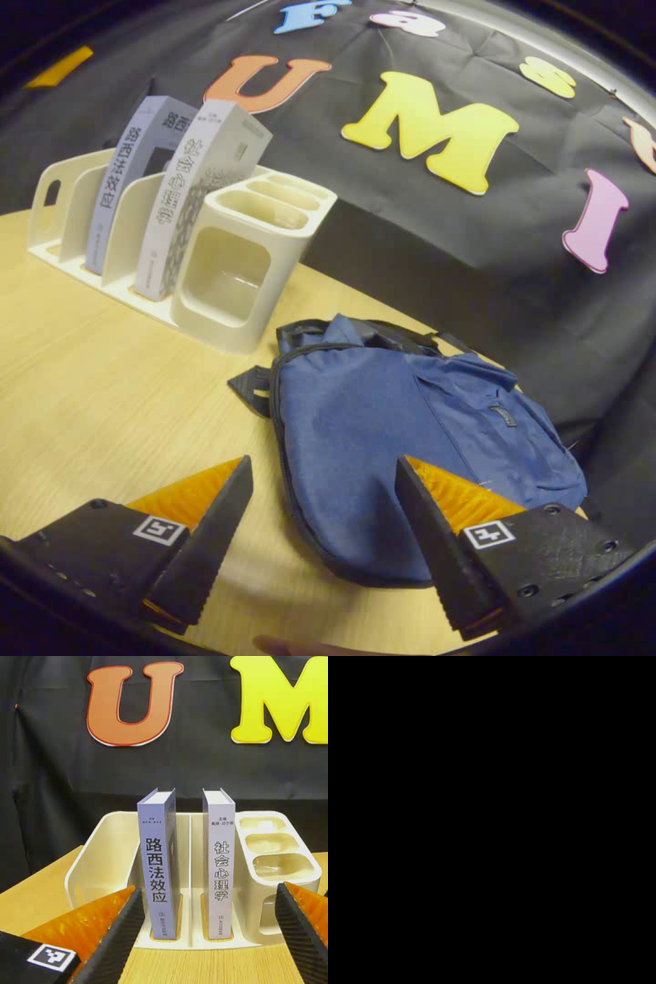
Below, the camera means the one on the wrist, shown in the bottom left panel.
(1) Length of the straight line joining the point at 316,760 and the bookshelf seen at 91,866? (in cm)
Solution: Close to 61.4 cm.
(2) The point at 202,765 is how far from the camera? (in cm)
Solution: The camera is 69.7 cm from the point at 202,765.
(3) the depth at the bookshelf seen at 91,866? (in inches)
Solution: It's 16.2 in away.
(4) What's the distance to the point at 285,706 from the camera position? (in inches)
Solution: The point at 285,706 sits about 23.6 in away.
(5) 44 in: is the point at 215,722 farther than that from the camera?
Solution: No.
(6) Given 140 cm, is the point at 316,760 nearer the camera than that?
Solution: Yes.
